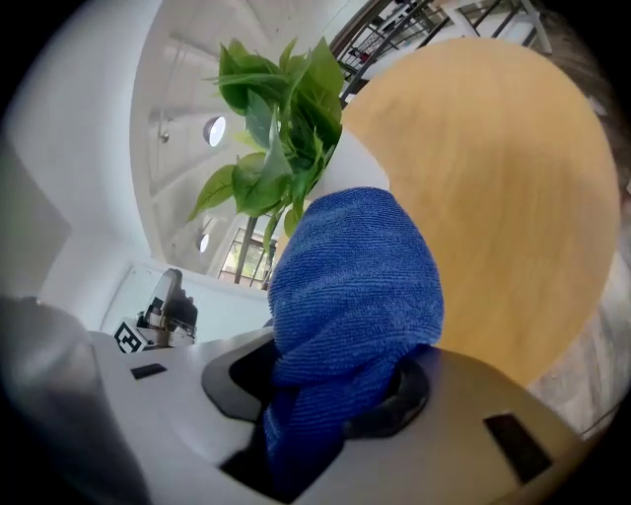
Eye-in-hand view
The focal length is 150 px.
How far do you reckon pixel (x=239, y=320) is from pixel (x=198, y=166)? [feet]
approximately 16.0 feet
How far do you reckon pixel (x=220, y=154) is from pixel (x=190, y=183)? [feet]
approximately 6.5 feet
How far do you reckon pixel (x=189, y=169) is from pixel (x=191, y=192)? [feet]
approximately 2.7 feet
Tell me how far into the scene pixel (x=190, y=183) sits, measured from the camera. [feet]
approximately 11.6 feet
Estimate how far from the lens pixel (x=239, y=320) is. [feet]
approximately 5.1 feet
